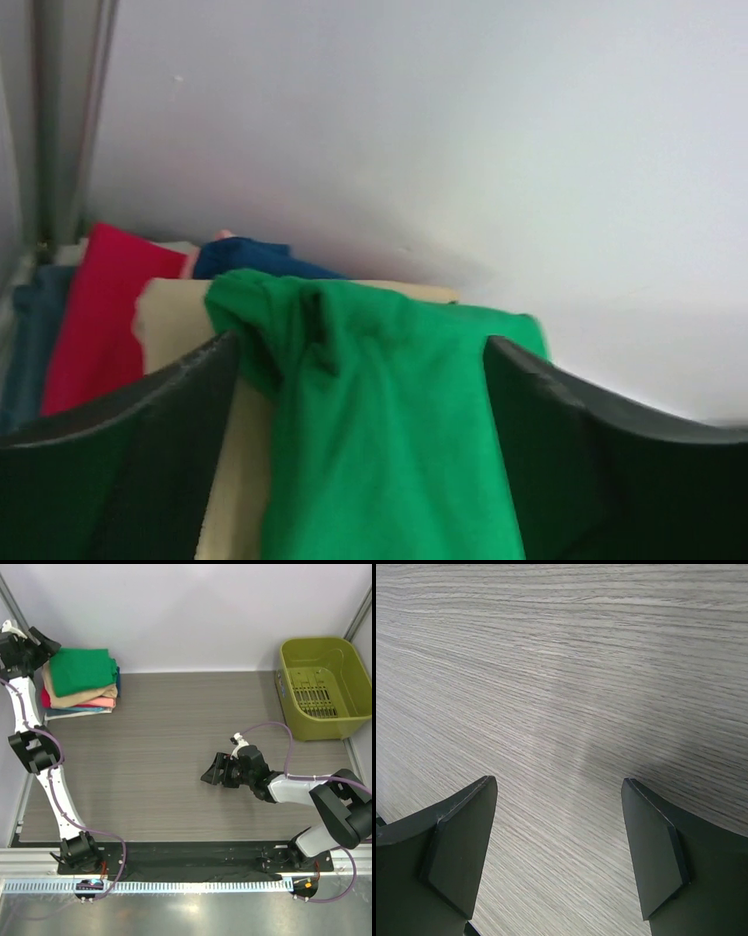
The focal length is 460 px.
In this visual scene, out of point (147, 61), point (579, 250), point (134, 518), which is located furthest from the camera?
point (579, 250)

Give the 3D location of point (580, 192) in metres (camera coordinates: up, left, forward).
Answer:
(0.047, -0.106, 0.237)

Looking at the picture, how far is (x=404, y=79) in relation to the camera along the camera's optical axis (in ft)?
0.599

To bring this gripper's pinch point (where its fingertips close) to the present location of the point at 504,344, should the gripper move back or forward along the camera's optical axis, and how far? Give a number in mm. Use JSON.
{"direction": "back", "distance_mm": 20}

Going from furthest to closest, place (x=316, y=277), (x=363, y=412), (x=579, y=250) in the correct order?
1. (x=579, y=250)
2. (x=316, y=277)
3. (x=363, y=412)

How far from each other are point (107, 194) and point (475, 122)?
224mm

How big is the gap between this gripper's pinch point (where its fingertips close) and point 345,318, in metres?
0.020

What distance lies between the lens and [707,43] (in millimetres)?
155

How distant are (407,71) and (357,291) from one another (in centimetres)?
8.8

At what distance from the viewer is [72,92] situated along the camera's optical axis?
0.635 feet

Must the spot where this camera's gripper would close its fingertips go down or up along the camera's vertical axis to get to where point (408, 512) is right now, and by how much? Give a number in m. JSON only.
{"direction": "down", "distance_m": 0.060}

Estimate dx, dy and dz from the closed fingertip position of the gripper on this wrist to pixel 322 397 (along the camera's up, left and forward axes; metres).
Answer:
(-0.021, 0.015, 0.006)

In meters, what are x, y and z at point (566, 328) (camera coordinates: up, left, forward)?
(-0.042, -0.175, 0.417)

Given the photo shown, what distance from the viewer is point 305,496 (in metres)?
0.143

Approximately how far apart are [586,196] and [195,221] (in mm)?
237

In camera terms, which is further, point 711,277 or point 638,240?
point 711,277

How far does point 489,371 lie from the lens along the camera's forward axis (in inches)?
5.66

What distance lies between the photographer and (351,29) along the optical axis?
0.164 meters

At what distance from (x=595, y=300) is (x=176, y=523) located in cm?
33.8

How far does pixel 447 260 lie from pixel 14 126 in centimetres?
24.6

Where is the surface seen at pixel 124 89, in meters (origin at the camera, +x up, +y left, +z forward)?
(0.085, 0.110, 0.200)

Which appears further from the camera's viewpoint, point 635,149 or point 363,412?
point 635,149

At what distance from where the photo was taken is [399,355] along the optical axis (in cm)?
18.1

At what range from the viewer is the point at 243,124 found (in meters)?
0.215

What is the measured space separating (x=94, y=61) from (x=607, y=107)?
20.5 centimetres

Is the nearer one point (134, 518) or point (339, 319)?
point (134, 518)

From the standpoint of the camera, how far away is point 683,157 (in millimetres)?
205
